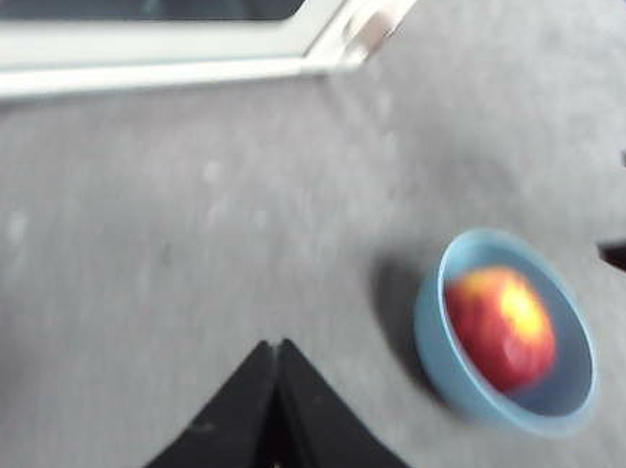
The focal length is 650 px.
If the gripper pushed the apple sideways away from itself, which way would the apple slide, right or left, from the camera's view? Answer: right
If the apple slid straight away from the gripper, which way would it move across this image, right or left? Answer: right
